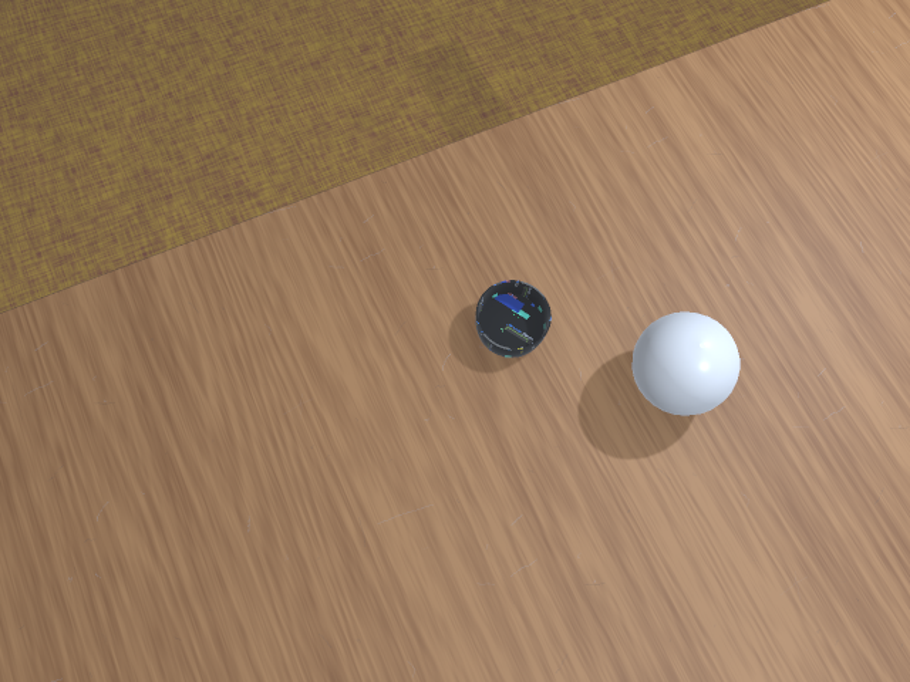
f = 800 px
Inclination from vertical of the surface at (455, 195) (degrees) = 90
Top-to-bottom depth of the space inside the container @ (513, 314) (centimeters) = 1.7
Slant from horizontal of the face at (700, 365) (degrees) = 22
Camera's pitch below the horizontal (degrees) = 69
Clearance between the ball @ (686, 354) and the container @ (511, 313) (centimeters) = 5.7
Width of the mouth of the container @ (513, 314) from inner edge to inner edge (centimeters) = 4.8
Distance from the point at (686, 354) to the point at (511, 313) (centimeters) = 12.6
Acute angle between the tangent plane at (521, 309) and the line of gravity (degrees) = 90
